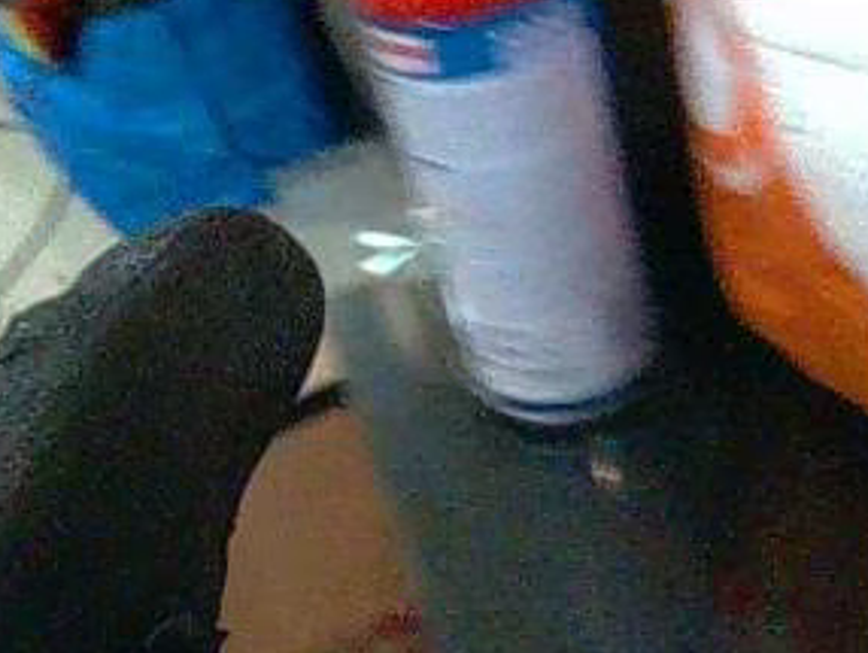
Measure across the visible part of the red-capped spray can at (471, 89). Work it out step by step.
Actual size ≈ 6.0 cm
Edges: (383, 113), (601, 56)
Apparent size = √((601 − 383)² + (113 − 56)²) = 225 px
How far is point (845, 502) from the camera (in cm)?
35.0
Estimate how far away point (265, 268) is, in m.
0.095
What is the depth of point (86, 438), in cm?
6.8
